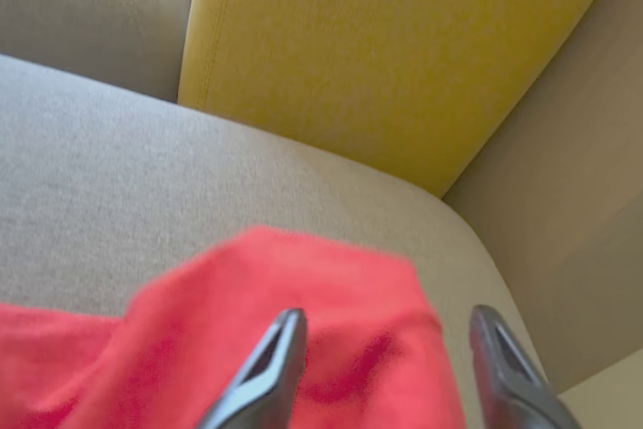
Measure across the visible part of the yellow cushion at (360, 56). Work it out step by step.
Actual span ≈ 30.7 cm
Endpoints: (183, 56), (550, 56)
Span in pixels = 550 − 183 = 367 px
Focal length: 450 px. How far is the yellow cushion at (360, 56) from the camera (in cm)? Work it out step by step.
Distance = focal length × actual span / span in pixels = 450 × 30.7 / 367 = 37.6 cm
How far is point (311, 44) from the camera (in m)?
0.36
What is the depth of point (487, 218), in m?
0.41
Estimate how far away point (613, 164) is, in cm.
31.4
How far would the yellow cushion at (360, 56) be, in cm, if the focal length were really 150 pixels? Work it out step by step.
Distance = focal length × actual span / span in pixels = 150 × 30.7 / 367 = 12.5 cm
